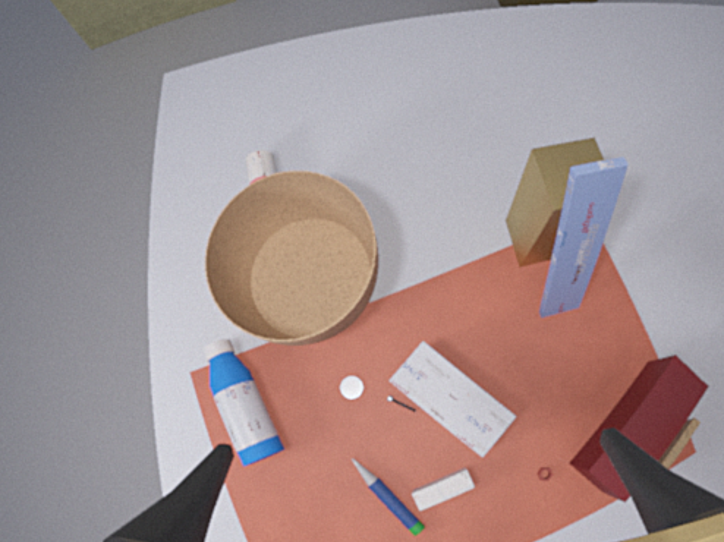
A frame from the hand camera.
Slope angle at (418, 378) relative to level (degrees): 0
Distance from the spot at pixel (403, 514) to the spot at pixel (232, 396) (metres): 0.19
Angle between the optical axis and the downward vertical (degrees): 18
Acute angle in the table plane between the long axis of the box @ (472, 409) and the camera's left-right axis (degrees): 42
